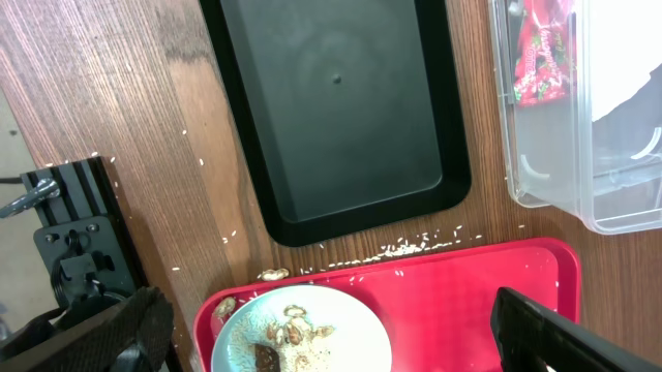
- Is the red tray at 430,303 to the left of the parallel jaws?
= no
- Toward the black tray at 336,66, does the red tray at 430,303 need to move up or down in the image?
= up
